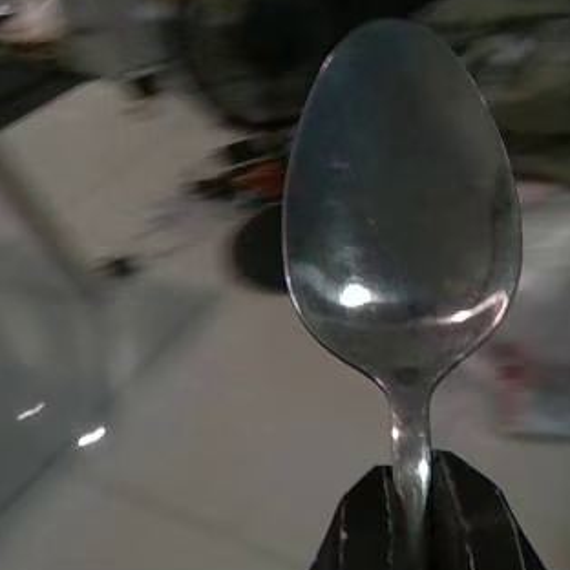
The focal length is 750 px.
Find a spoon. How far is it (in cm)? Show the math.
Location: (401, 209)
Edge pixels: (306, 325), (497, 325)
Apparent span = 497 - 306 = 191 px
Real span ~ 3.2 cm
Distance from the camera = focal length * real span / apparent span = 750 * 3.2 / 191 = 12.6 cm
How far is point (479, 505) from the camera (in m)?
0.087
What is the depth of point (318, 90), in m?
0.139
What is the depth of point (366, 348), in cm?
12.4
